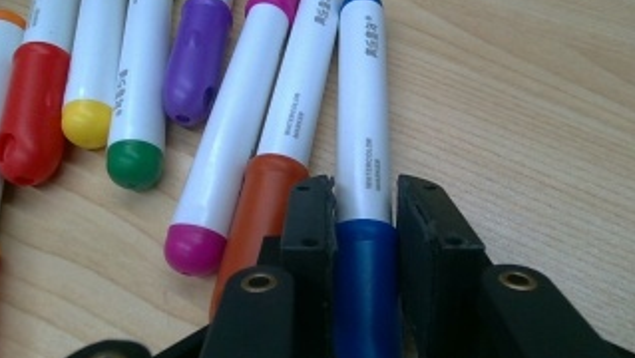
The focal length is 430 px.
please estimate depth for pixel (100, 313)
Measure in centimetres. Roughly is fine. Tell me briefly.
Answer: Pixel (100, 313) appears at a camera distance of 11 cm.
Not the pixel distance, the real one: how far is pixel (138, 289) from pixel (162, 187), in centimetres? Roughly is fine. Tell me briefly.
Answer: From pixel (138, 289) to pixel (162, 187) it is 3 cm.
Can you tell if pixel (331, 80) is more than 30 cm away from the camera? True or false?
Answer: false
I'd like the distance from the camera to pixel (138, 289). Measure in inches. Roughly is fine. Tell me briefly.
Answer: Pixel (138, 289) has a depth from the camera of 4 in.
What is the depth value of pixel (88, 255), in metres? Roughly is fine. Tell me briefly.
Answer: From where the picture was taken, pixel (88, 255) is about 0.12 m away.
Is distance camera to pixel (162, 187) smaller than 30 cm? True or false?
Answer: true
